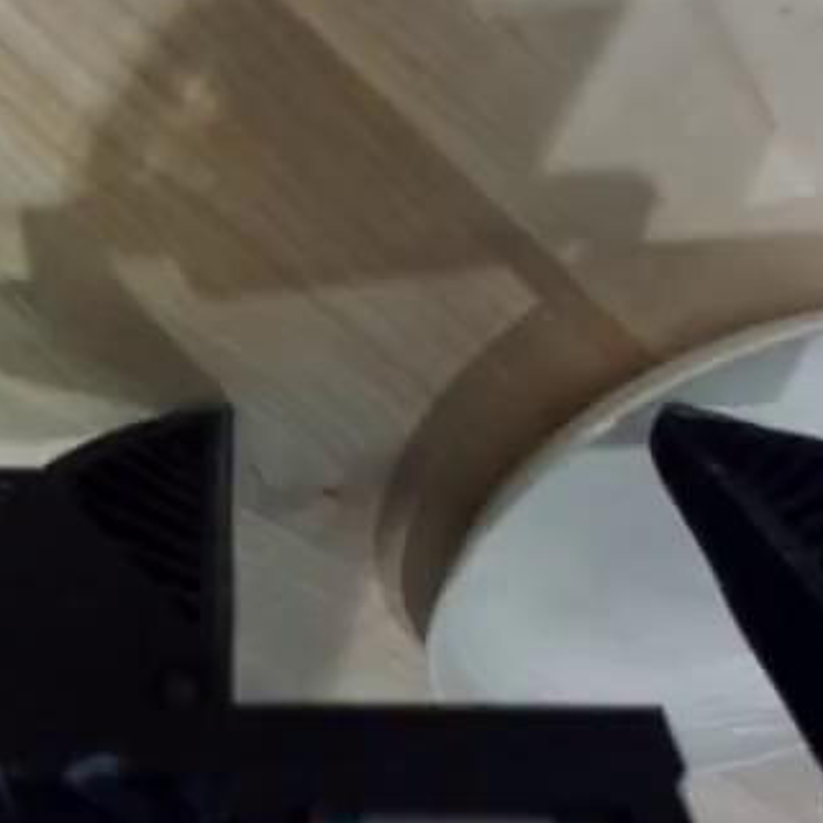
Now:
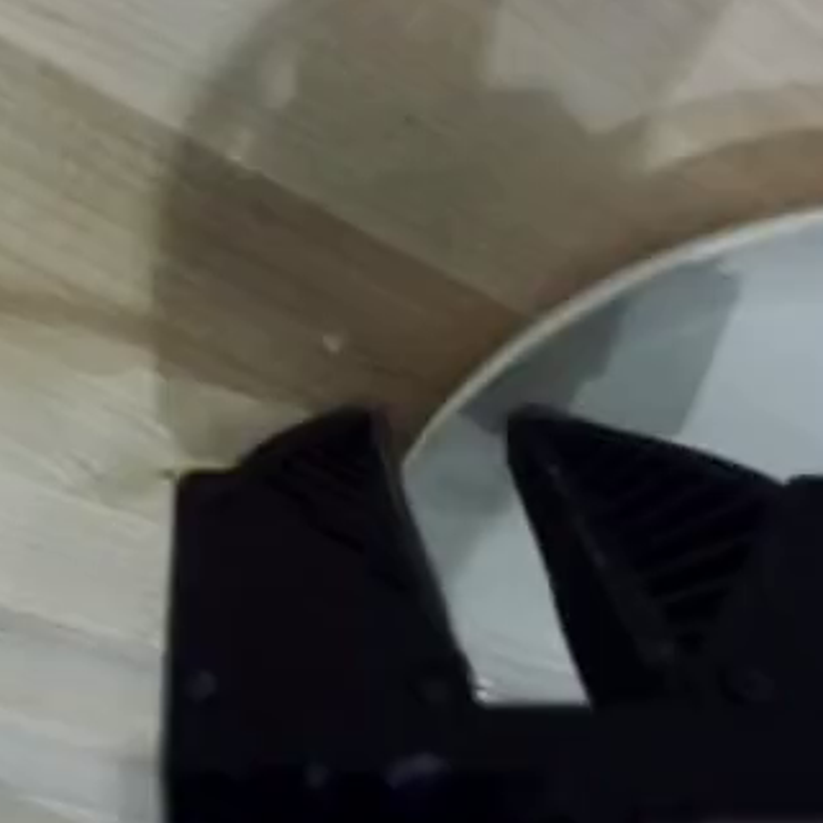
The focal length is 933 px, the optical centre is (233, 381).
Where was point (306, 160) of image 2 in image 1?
[569, 222]
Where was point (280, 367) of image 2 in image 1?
[470, 404]
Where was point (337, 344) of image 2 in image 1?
[526, 389]
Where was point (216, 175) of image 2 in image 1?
[490, 223]
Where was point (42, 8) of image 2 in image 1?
[408, 50]
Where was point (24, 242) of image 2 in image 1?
[298, 257]
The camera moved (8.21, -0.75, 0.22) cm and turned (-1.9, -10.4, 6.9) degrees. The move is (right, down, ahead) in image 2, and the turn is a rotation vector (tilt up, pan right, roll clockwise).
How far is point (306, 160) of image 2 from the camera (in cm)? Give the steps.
Same point in image 1: (569, 222)
Lens distortion: small
Corrected for the turn = (569, 222) rotated by (1.9, 10.4, -6.9) degrees = (753, 121)
Parallax in x = 753 - 306 = 447 px
Pixels from centre = 753 - 233 = 520 px
Depth = (focal length * move right - pixels from centre * move ahead) / parallax = (933 * 8.21 - 520 * 0.22) / 447 = (7659.93 - 114.4) / 447 = 7545.53 / 447 = 16.9 cm
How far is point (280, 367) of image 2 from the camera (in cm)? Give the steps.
Same point in image 1: (470, 404)
Lens distortion: small
Corrected for the turn = (470, 404) rotated by (1.9, 10.4, -6.9) degrees = (660, 332)
Parallax in x = 660 - 280 = 380 px
Pixels from centre = 660 - 233 = 427 px
Depth = (focal length * move right - pixels from centre * move ahead) / parallax = (933 * 8.21 - 427 * 0.22) / 380 = (7659.93 - 93.94) / 380 = 7565.99 / 380 = 19.9 cm
